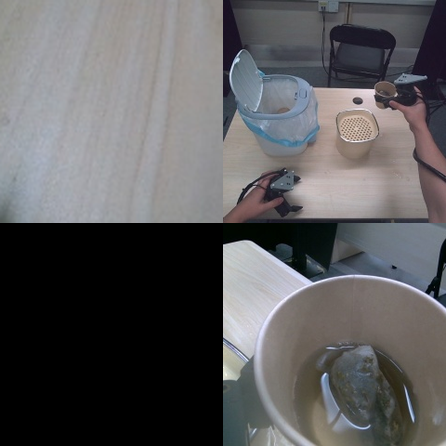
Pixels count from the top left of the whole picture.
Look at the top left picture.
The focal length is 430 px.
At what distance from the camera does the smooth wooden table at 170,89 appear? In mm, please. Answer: 119 millimeters from the camera.
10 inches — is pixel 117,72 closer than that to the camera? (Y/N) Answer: Y.
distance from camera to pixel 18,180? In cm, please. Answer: The camera is 10.8 centimeters from pixel 18,180.
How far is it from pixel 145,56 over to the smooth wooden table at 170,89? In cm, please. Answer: roughly 1.4 centimeters
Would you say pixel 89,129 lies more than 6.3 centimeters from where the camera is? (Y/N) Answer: Y.
